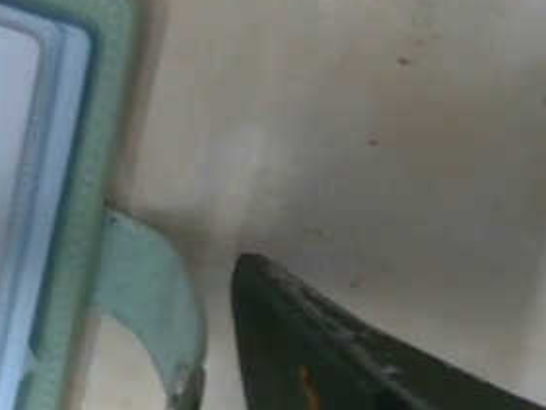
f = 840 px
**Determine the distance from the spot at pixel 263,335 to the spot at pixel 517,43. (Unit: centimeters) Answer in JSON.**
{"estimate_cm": 5.8}

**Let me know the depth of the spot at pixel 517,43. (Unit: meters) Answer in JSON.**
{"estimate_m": 0.137}

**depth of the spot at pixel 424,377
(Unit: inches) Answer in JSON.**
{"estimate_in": 3.9}

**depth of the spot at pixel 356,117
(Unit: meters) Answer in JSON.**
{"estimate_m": 0.146}

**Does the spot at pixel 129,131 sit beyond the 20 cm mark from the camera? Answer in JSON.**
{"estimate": false}

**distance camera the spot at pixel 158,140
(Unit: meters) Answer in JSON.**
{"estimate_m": 0.155}

